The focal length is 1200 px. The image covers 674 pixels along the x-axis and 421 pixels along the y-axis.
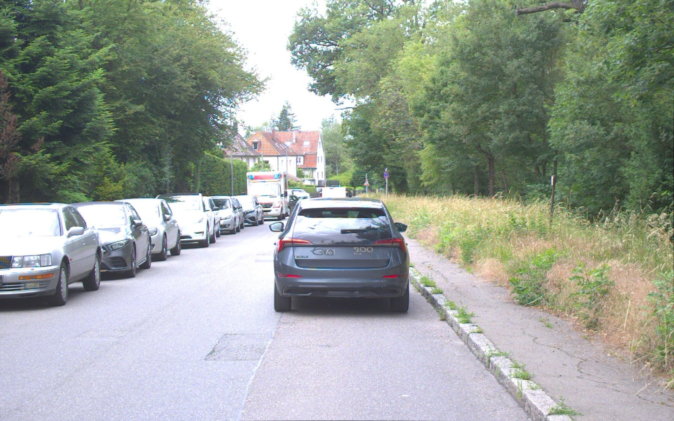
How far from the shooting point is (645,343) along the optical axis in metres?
9.74

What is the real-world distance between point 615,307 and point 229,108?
134 feet

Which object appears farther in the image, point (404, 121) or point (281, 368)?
point (404, 121)

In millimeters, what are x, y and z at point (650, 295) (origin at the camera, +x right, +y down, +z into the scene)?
(3081, 865, 11746)

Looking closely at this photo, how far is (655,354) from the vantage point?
9514 millimetres

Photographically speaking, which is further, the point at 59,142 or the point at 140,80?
the point at 140,80

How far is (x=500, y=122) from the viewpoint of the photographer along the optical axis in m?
42.5

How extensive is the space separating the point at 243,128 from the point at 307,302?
142ft

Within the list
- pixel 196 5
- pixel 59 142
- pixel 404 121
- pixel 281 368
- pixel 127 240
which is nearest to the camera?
pixel 281 368

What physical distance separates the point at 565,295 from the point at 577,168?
85.8ft

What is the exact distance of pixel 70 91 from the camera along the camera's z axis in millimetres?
30315

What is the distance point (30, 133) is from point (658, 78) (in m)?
15.2

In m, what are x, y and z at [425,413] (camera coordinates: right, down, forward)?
(0.63, 1.44, 8.42)

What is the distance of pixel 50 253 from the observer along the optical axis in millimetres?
15906

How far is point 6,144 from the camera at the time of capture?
96.4ft

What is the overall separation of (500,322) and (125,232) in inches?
414

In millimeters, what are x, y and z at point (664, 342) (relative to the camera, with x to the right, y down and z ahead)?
(2616, 1072, 9543)

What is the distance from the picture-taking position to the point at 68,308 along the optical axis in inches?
639

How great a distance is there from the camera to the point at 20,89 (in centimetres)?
3010

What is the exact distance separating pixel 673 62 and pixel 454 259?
6360 mm

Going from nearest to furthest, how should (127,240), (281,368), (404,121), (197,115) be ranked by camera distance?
(281,368) → (127,240) → (197,115) → (404,121)

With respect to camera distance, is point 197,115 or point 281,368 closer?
point 281,368

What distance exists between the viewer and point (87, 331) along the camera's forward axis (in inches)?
527
